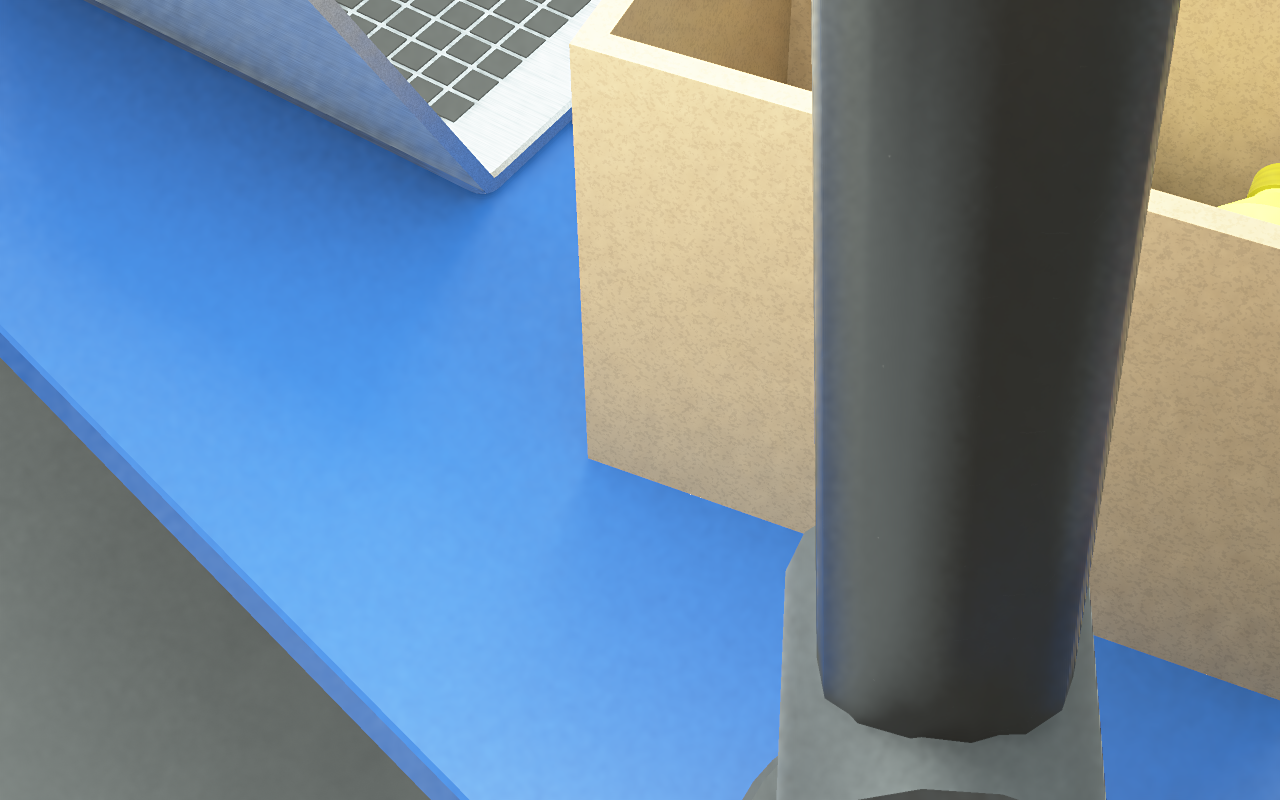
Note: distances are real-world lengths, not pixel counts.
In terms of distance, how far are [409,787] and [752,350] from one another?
1.09m

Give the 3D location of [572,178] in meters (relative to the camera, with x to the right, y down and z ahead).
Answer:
(-0.032, -0.104, 0.976)

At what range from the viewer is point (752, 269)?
29.11 inches

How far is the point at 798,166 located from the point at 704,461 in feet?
0.57

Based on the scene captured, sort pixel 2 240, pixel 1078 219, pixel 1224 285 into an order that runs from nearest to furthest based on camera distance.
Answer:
pixel 1078 219, pixel 1224 285, pixel 2 240

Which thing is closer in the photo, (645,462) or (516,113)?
(645,462)

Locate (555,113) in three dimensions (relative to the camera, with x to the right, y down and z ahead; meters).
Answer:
(-0.040, -0.136, 0.988)

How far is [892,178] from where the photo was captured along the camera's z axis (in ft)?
1.39

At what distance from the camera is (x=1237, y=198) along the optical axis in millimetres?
869

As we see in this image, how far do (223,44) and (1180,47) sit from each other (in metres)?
0.44

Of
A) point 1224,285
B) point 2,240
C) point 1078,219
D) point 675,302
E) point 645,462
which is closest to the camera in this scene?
point 1078,219

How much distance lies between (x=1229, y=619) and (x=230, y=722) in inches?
48.20

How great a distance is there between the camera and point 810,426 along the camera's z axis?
31.02 inches

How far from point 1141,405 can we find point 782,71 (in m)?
0.28

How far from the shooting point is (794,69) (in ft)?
3.03

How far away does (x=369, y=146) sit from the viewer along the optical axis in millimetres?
992

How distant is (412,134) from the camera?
3.034ft

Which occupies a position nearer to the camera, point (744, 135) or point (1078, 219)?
point (1078, 219)

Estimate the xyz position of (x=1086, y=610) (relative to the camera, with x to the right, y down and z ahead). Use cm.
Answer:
(13.5, 6.4, 63.0)

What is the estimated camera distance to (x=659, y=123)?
2.320 ft

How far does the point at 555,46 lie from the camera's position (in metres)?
1.02

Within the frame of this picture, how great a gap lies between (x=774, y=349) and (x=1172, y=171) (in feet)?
0.72
